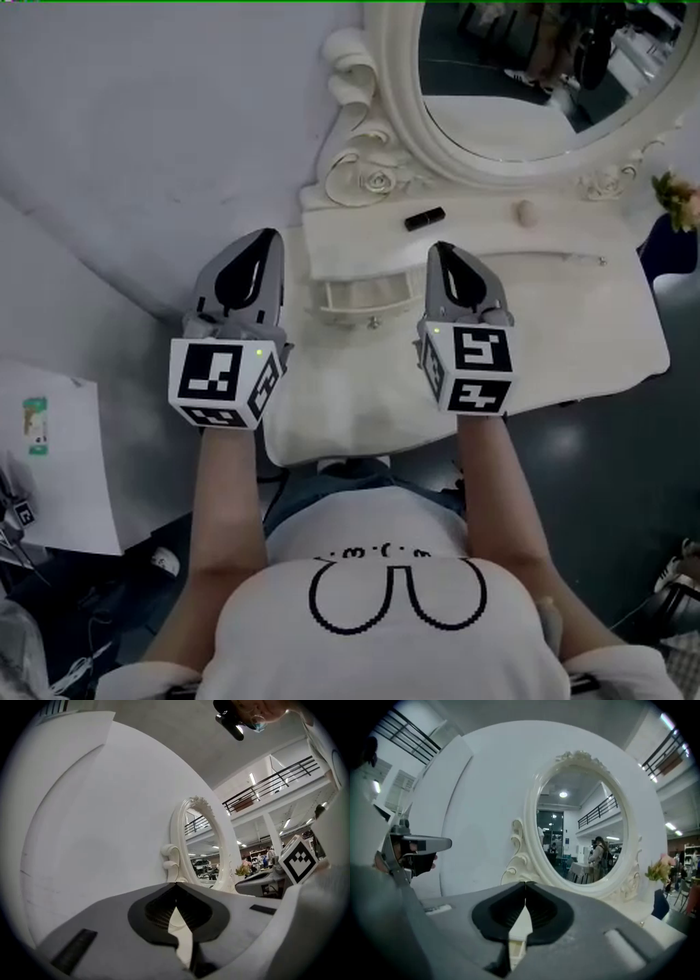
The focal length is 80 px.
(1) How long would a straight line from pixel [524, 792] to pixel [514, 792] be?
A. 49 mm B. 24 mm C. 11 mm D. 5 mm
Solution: A. 49 mm
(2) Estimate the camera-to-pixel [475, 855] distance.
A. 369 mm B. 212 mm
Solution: A. 369 mm
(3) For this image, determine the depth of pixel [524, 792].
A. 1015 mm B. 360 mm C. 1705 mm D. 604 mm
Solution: B. 360 mm
